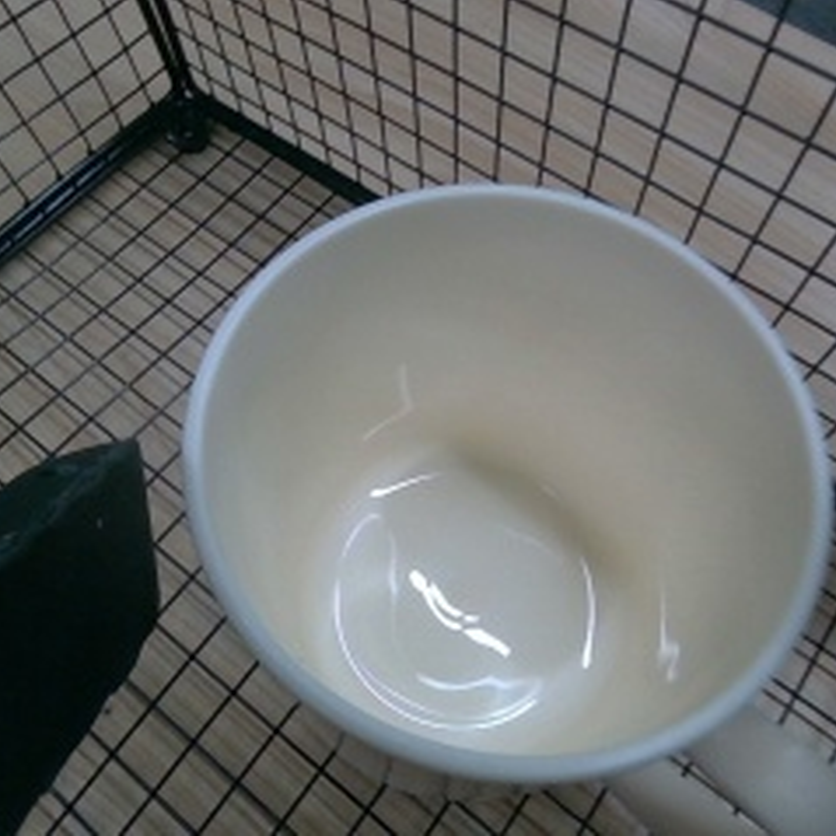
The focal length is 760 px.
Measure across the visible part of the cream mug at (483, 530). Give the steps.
True size ≈ 7.5 cm
Opposite edges: (206, 565), (830, 487)
Size in pixels = √((830 - 206)² + (565 - 487)²) = 629 px
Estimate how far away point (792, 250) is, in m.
0.232
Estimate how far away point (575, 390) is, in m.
0.145
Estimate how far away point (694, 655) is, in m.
0.109
